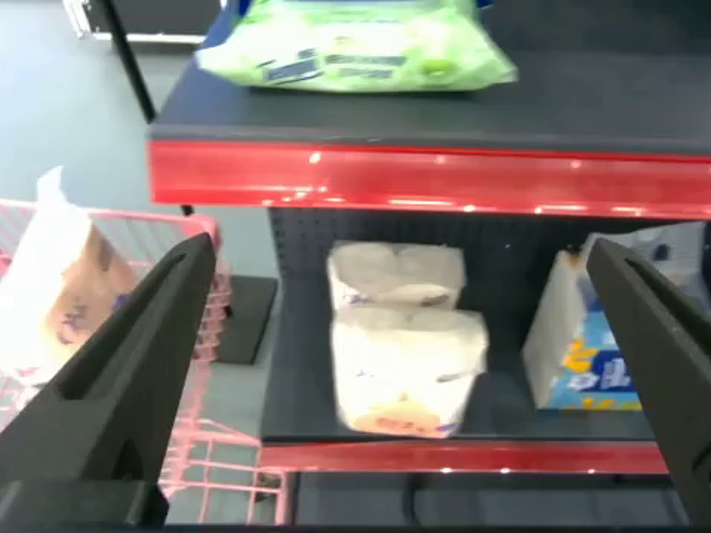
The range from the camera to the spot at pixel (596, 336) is 0.498 m.
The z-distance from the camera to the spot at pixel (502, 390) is 0.631 m.
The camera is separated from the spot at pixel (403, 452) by 0.580 m.
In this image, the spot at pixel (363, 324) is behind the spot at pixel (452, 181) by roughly 0.219 m.
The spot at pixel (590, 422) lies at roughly 0.599 m from the camera.
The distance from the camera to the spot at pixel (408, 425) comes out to 0.562 m.
